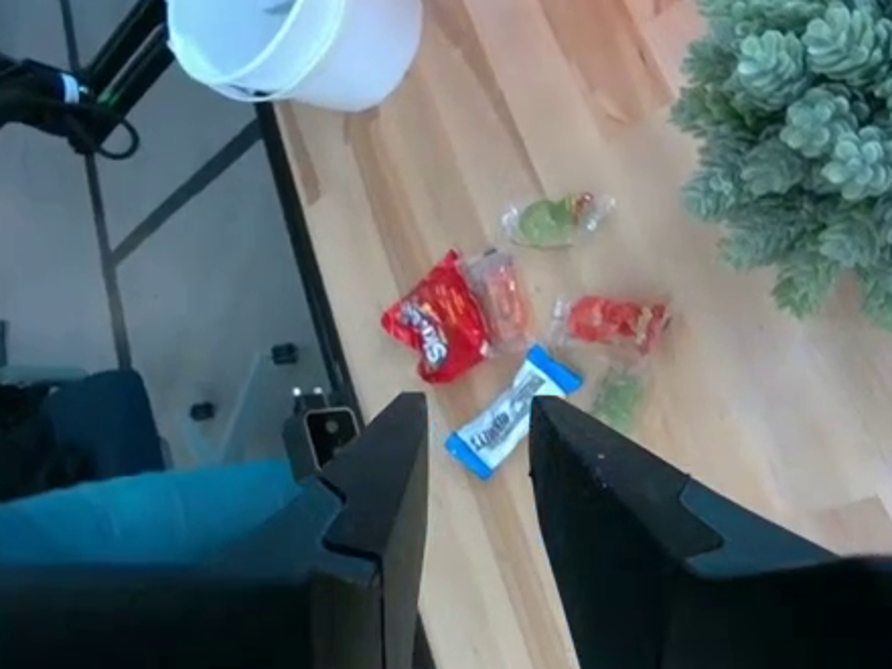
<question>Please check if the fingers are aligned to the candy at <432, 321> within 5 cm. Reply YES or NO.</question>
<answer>NO.</answer>
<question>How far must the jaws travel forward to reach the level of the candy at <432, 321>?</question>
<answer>Around 29.6 cm.</answer>
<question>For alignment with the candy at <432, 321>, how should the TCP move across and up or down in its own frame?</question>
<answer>1.1 cm left / 9.3 cm down.</answer>
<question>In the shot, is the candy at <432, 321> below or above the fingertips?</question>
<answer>Above.</answer>
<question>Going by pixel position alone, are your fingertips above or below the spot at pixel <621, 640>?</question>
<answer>Above.</answer>
